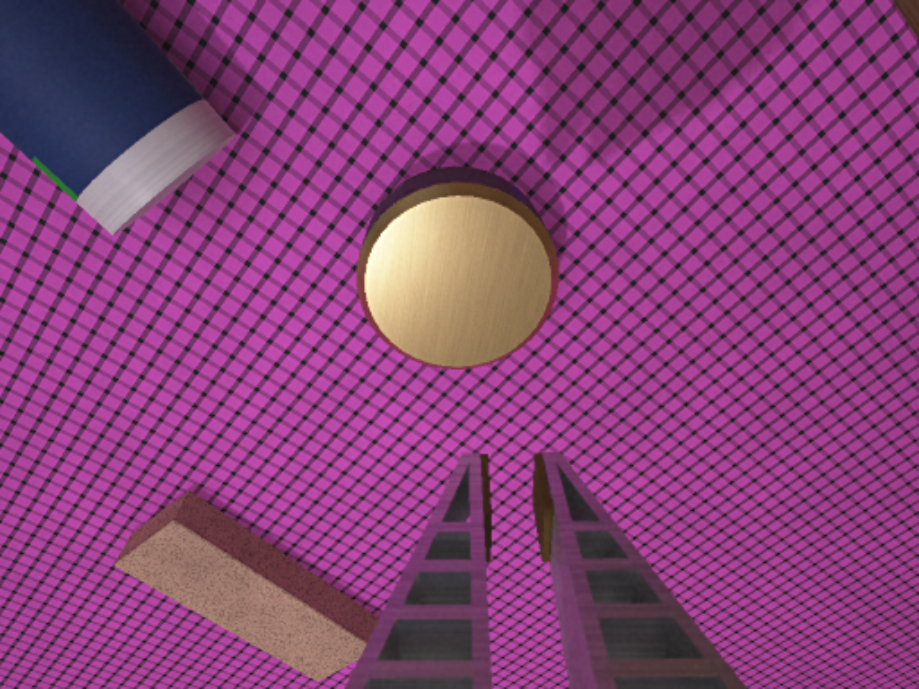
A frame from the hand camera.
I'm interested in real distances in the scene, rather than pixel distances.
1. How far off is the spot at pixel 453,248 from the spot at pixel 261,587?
Roughly 24.5 cm
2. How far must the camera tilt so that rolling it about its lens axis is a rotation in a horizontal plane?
Roughly 30 degrees
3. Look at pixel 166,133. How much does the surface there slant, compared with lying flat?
Roughly 46 degrees
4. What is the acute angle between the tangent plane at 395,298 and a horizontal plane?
Roughly 0 degrees
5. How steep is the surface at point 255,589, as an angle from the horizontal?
Roughly 0 degrees
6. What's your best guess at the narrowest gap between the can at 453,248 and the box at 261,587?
Roughly 16.7 cm
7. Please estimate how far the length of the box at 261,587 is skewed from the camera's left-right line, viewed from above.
Roughly 51 degrees
